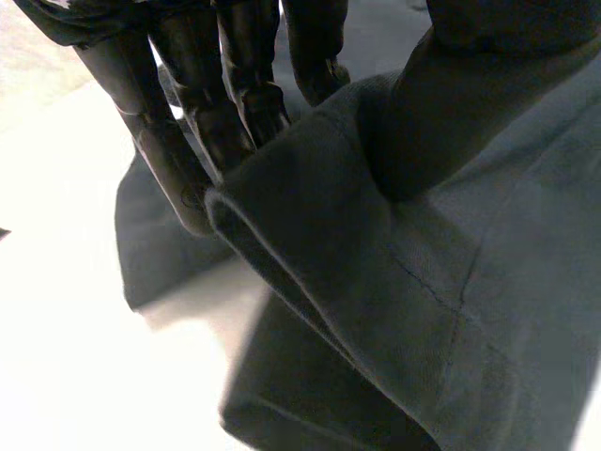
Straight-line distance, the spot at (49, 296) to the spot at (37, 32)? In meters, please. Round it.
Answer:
0.50
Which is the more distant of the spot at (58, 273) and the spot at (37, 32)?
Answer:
spot at (37, 32)
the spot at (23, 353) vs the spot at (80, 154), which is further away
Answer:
spot at (80, 154)
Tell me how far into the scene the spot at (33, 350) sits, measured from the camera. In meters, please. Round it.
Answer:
0.25
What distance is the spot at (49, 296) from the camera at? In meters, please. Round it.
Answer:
0.28
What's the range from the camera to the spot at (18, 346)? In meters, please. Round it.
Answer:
0.26
